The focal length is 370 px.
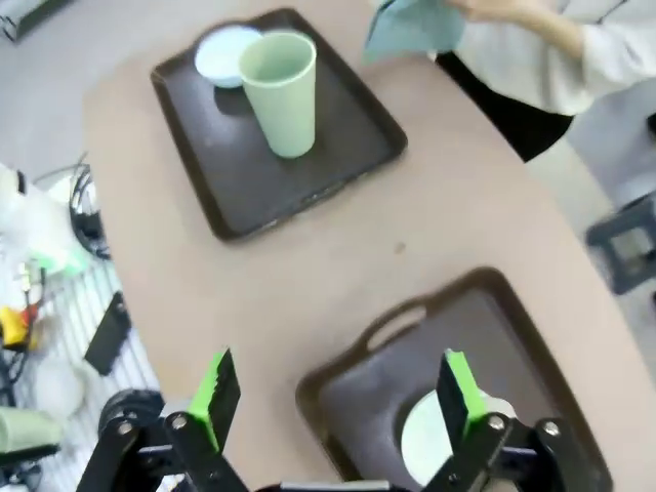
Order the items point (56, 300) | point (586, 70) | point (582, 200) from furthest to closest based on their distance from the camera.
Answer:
point (582, 200) > point (56, 300) > point (586, 70)

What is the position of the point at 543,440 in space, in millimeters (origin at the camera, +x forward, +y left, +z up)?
(79, -56, -49)

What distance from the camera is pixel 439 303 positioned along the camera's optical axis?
1.403ft

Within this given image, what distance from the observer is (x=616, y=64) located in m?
0.342

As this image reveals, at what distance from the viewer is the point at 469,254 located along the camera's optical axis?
0.452 metres

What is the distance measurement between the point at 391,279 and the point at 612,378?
35.2 cm

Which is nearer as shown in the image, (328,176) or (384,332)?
(384,332)

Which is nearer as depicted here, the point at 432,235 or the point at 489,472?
the point at 489,472

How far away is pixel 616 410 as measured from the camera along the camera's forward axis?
0.379 m

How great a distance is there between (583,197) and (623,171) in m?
0.354

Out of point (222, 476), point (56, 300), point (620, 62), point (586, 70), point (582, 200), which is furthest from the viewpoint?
point (582, 200)

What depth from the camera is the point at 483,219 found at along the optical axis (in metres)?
0.466

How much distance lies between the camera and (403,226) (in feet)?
1.531

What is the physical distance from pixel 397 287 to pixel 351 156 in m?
0.188

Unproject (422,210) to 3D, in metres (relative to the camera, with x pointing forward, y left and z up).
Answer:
(0.472, -0.116, 0.057)

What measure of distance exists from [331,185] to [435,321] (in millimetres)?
217

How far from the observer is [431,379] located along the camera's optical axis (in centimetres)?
40.9

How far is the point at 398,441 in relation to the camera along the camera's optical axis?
15.28 inches

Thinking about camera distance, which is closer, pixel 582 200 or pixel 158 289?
pixel 158 289

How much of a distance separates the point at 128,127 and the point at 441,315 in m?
0.560

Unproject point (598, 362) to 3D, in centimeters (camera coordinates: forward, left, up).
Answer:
(40.2, -36.1, -14.7)

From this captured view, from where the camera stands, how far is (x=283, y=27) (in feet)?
1.895

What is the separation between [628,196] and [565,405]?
1.529 m
